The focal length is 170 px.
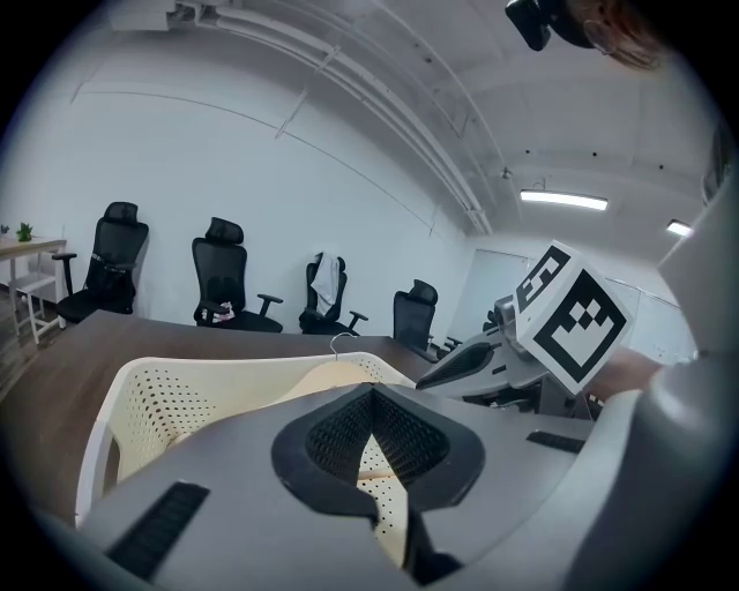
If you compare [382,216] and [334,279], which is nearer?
[334,279]

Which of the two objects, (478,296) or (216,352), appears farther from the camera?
(478,296)

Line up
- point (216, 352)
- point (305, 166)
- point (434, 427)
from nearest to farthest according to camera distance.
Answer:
1. point (434, 427)
2. point (216, 352)
3. point (305, 166)

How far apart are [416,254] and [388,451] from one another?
8.946ft

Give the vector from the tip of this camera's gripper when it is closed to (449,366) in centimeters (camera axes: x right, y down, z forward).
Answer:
(8.6, 2.7, 7.7)

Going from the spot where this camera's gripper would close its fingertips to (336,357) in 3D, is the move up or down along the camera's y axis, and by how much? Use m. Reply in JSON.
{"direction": "down", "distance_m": 0.047}

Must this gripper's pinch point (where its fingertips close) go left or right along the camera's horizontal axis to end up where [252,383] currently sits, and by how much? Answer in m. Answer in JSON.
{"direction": "left", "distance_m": 0.165}

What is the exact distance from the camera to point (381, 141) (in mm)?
1773

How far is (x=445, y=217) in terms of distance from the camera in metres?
2.864

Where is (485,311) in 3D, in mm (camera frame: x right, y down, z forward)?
(2211, 241, 2985)

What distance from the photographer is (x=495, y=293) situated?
2.893m

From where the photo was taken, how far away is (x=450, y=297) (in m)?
3.526

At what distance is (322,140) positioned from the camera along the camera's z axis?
1.411 meters

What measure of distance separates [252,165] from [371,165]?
51.66 inches

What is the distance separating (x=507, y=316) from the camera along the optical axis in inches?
5.22

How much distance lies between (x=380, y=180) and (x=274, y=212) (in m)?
1.331

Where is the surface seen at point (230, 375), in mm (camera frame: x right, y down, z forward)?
(-172, 95, 171)

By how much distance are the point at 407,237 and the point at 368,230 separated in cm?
67.4

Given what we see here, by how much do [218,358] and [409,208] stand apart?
2623 mm

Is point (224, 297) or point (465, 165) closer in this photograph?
point (224, 297)

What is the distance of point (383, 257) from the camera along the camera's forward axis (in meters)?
2.259

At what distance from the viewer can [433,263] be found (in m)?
2.915

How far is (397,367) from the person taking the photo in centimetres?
63.8

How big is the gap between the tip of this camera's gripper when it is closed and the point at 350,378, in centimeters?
14.4

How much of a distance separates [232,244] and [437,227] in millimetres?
2893

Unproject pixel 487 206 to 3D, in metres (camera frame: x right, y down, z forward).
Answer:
(2.522, -1.986, 3.067)

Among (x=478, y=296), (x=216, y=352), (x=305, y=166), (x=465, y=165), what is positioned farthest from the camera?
(x=478, y=296)
